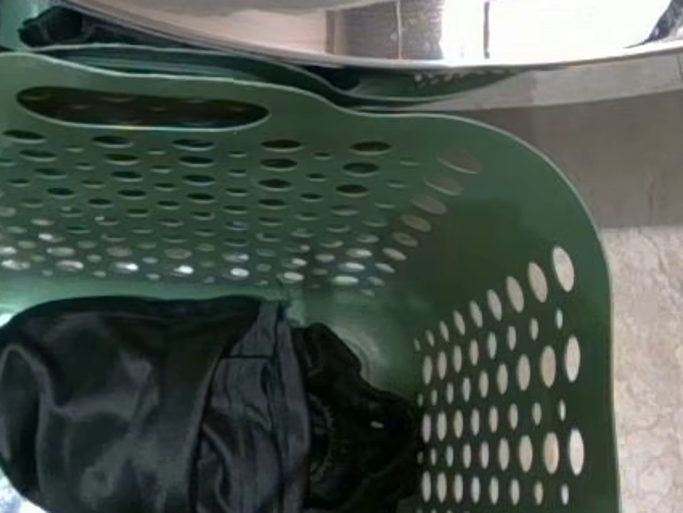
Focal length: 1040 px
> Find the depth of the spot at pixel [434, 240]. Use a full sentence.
The camera sees the spot at pixel [434, 240] at a depth of 55.9 cm.
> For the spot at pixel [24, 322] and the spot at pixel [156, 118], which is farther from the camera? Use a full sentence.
Comparing how far the spot at pixel [24, 322] and the spot at pixel [156, 118] are from the camera, the farther is the spot at pixel [24, 322].
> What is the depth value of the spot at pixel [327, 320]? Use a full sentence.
Measured from the camera, the spot at pixel [327, 320] is 68.9 cm away.
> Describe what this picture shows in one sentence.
A green plastic basket with oval holes holds crumpled black fabric, with a shiny curved metallic surface above it and a pale, stone-patterned surface to the right.
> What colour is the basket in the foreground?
Dark green
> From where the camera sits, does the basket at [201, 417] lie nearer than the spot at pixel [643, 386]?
Yes.
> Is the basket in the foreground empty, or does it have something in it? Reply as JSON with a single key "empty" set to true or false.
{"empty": false}
